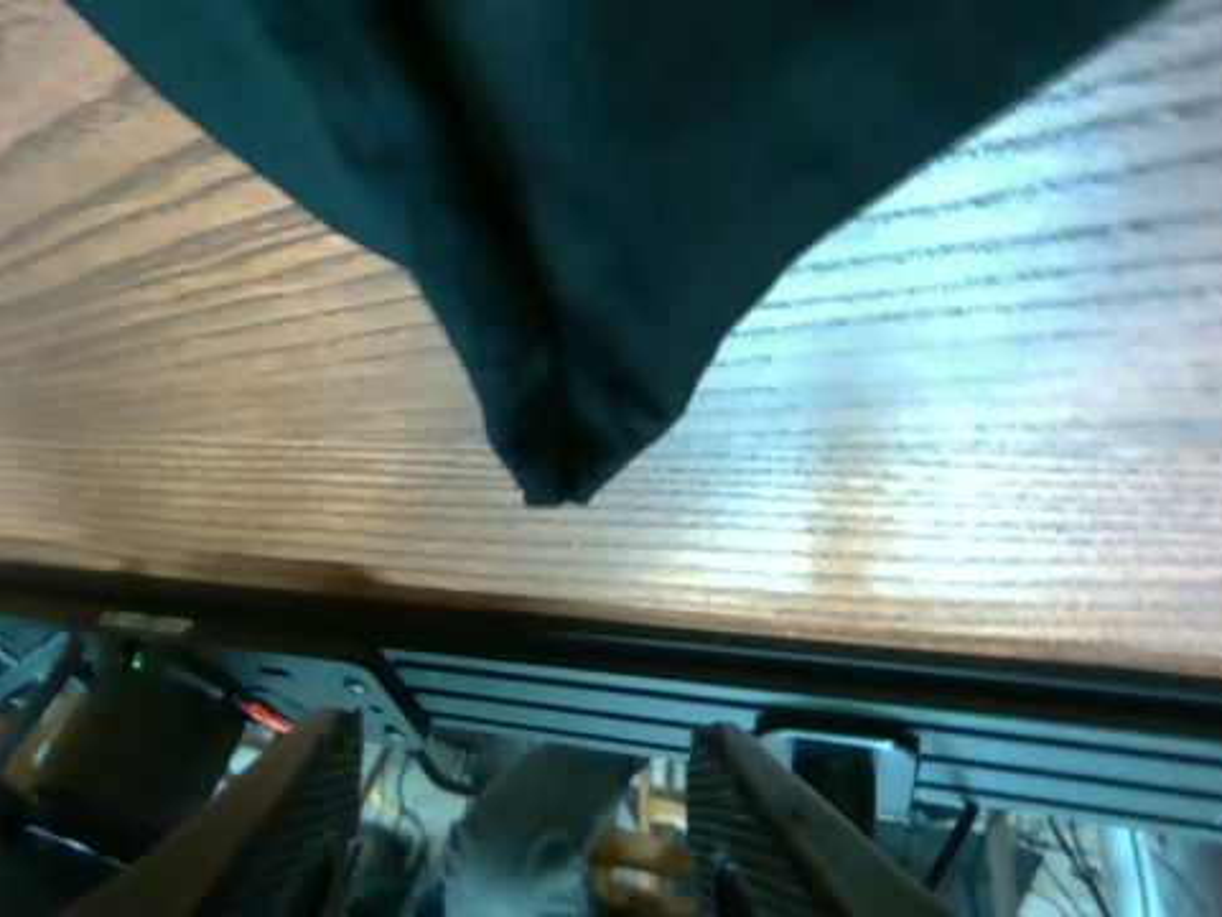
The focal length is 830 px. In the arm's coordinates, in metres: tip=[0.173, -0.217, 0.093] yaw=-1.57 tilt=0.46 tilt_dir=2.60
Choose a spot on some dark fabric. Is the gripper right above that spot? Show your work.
Dark fabric: at (591, 154)
Where the gripper would land: (659, 262)
Error right in the picture ~ -0.015 m
Error up in the picture ~ 0.020 m
Picture right, in the arm's axes = (cos(yaw), sin(yaw)) = (cos(-1.57), sin(-1.57)) = (0.001, -1.000)
Picture up, in the arm's axes = (-sin(yaw), cos(yaw)) = (1.000, 0.001)
Move = error right * picture right + error up * picture up = -0.015 * (0.001, -1.000) + 0.020 * (1.000, 0.001) = (0.020, 0.015) m
New position = tip + move = (0.173, -0.217) + (0.020, 0.015) = (0.193, -0.202) m
Distance to move = sqrt(0.020**2 + 0.015**2) = 0.025 m
Lined up (within 0.02 m)? 0.025 >= 0.02, so no
